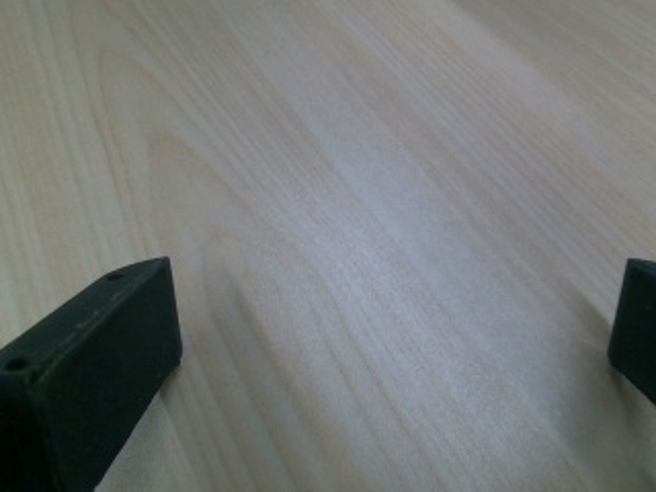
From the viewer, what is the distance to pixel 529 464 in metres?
0.11

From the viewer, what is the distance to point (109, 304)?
0.238ft

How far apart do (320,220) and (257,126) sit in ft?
0.15

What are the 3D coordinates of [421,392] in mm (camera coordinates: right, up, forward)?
(24, -38, 115)

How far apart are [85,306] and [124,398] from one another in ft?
0.06

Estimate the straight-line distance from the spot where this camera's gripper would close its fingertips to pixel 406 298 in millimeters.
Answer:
19

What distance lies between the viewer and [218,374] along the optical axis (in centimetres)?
11.8

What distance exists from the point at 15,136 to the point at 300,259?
0.360 feet

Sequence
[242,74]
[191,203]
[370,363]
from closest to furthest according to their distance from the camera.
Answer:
[370,363]
[191,203]
[242,74]

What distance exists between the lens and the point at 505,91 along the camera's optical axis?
0.17 m

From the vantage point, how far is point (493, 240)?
0.14 metres

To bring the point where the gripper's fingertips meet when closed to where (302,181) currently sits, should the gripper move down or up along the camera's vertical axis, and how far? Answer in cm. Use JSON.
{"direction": "up", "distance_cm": 2.8}

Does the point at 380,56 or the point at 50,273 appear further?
the point at 380,56

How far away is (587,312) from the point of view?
124 mm

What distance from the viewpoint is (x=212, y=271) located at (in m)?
0.13

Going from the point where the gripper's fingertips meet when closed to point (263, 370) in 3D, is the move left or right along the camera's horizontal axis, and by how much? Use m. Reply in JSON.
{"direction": "left", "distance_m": 0.032}

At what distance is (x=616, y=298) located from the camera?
127 millimetres

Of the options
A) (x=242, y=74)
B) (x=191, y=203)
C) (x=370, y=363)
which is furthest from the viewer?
(x=242, y=74)

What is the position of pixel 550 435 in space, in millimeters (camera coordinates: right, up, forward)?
(56, -48, 109)

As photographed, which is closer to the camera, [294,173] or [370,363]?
[370,363]

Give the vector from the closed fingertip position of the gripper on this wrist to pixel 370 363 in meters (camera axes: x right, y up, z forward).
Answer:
(-0.004, -0.025, 0.007)

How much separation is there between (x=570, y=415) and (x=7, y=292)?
0.16 metres

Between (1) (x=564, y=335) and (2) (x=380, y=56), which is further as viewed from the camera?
(2) (x=380, y=56)

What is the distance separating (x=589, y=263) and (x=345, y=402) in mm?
85

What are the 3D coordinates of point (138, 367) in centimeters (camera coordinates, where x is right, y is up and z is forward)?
(-3.3, -2.1, 8.0)

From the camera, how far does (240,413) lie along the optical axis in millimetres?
114

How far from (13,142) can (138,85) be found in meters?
0.05
